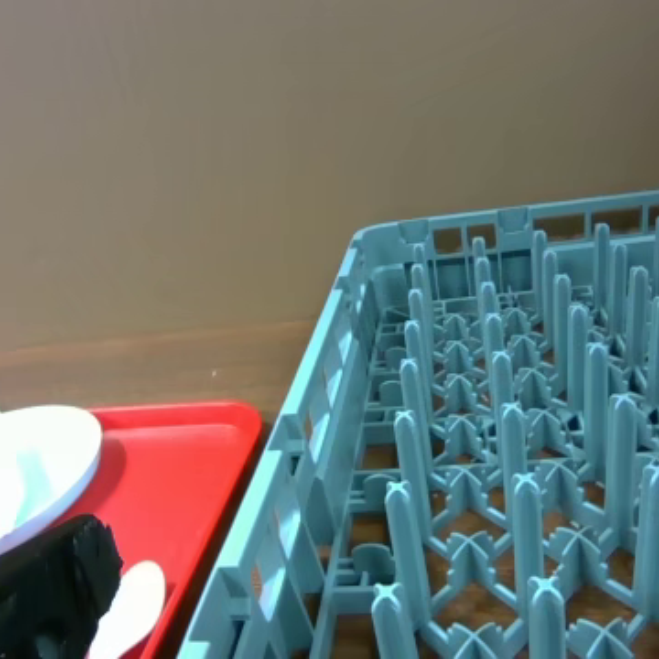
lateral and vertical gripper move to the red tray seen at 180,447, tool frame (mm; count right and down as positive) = -164, 202
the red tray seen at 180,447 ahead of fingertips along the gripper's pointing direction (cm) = 30.4
